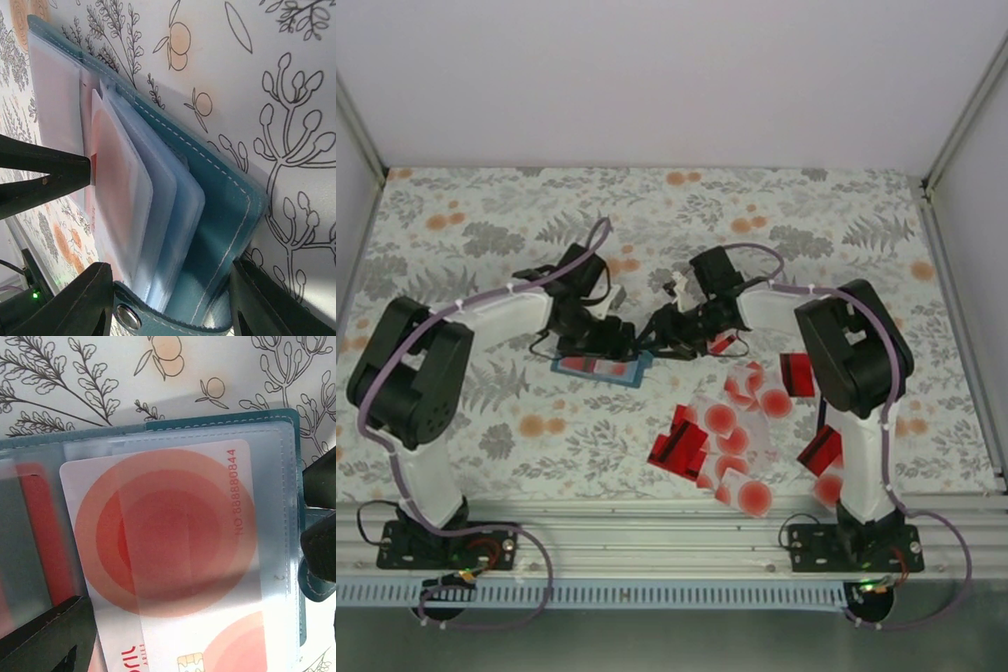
Say the depth of point (250, 589).
Answer:
approximately 10.3 cm
Say the depth of point (194, 420).
Answer:
approximately 10.4 cm
Say the depth of point (52, 647).
Answer:
approximately 7.7 cm
Say the depth of point (113, 562).
Answer:
approximately 9.5 cm
Say the depth of point (306, 373).
Answer:
approximately 11.1 cm
Say the depth of point (27, 389).
Answer:
approximately 9.0 cm
Tell me how far into the scene point (104, 448) sits, measured from the camera.
Answer:
approximately 8.9 cm
Give an estimate of the distance between point (250, 589) and point (52, 647).
Answer:
approximately 6.1 cm
